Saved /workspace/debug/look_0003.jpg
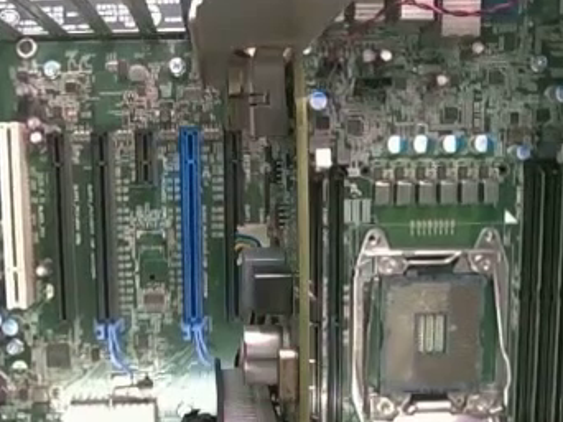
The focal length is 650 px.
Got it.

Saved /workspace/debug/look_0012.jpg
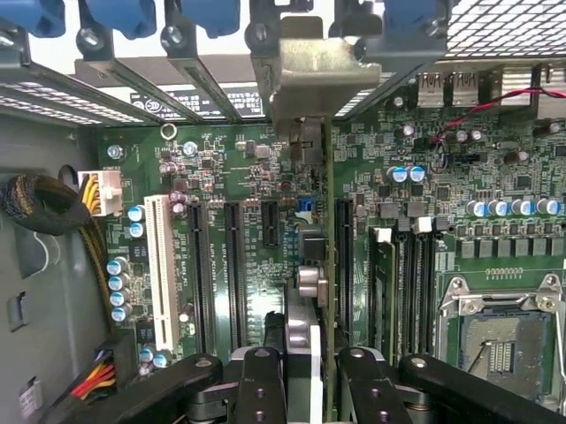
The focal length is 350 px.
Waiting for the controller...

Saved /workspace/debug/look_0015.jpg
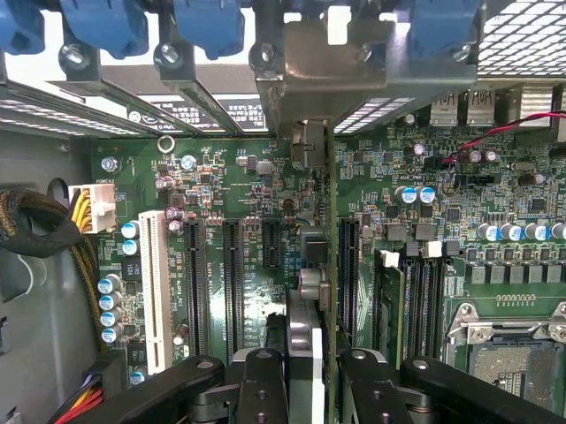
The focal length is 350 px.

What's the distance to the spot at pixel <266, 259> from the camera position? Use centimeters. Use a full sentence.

In this image, the depth of the spot at pixel <266, 259> is roughly 18.5 centimetres.

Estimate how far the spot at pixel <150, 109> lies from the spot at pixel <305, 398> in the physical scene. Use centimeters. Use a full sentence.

Measured point to point, the spot at pixel <305, 398> and the spot at pixel <150, 109> are 10.3 centimetres apart.

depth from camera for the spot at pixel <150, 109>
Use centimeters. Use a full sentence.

The spot at pixel <150, 109> is at a depth of 11.2 centimetres.

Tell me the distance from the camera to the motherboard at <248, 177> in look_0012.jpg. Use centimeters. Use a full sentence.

The depth of the motherboard at <248, 177> in look_0012.jpg is 19.4 centimetres.

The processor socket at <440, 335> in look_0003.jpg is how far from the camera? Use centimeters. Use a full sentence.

Along the camera's viewing axis, the processor socket at <440, 335> in look_0003.jpg is 32.3 centimetres out.

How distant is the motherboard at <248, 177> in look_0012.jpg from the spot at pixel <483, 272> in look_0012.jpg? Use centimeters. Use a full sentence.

The direct distance between the spot at pixel <483, 272> in look_0012.jpg and the motherboard at <248, 177> in look_0012.jpg works out to 14.7 centimetres.

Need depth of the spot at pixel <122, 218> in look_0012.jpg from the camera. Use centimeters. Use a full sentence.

The distance from the camera to the spot at pixel <122, 218> in look_0012.jpg is 19.6 centimetres.

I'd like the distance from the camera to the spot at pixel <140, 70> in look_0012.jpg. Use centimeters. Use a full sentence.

The spot at pixel <140, 70> in look_0012.jpg has a depth from the camera of 9.6 centimetres.

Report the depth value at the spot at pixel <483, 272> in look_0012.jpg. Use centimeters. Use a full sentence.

Seen from the camera, the spot at pixel <483, 272> in look_0012.jpg lies at a depth of 20.2 centimetres.

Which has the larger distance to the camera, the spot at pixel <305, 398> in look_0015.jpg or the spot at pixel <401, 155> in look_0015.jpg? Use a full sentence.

As for the spot at pixel <305, 398> in look_0015.jpg and the spot at pixel <401, 155> in look_0015.jpg, the farther away is the spot at pixel <401, 155> in look_0015.jpg.

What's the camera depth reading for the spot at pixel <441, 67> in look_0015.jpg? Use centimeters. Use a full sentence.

Seen from the camera, the spot at pixel <441, 67> in look_0015.jpg lies at a depth of 7.3 centimetres.

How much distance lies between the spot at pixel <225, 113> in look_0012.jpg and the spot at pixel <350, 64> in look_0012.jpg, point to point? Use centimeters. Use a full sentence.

The spot at pixel <225, 113> in look_0012.jpg and the spot at pixel <350, 64> in look_0012.jpg sit about 9.4 centimetres from each other.

